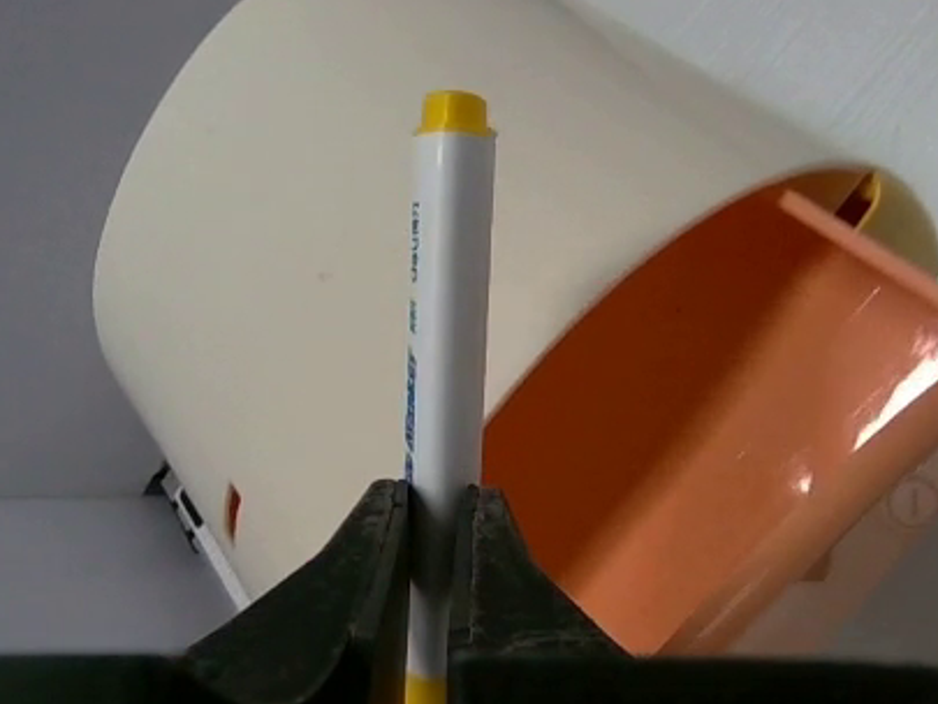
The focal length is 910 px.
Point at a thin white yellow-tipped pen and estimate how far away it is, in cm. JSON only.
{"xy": [452, 140], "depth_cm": 12.9}
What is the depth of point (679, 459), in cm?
24.5
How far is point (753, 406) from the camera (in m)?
0.232
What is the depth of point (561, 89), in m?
0.225
